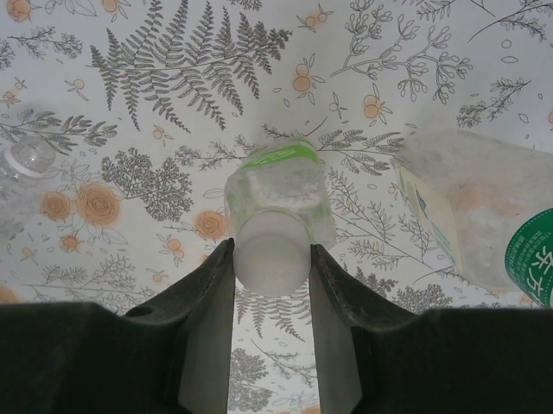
Prompt: How far is the surface at 155,141 to the small round white plastic cap located at 272,263? Use a full sentence.
Response: The vector from the surface at 155,141 to the small round white plastic cap located at 272,263 has a length of 19.9 centimeters.

Prompt: Looking at this photo, is the small round white plastic cap located at 272,263 farther from the camera than the surface at 286,111?
Response: no

Prompt: the surface at 333,357 vs the surface at 155,141, which is further away
Use a full sentence.
Response: Checking the surface at 333,357 against the surface at 155,141, the farther from the camera turns out to be the surface at 155,141.

Prompt: Can you tell how far the surface at 149,90 is from the camera? Use a full sentence.
Response: Looking through the camera, the surface at 149,90 is about 27.2 centimeters away.

Prompt: I want to know how far the surface at 262,84 is from the camera. Use a full sentence.
Response: From the lens, the surface at 262,84 is about 26.4 centimeters away.

Prompt: How far away from the viewer does the surface at 368,235 sit? Use a full sentence.
Response: By my estimate, the surface at 368,235 is 29.9 centimeters from the camera.

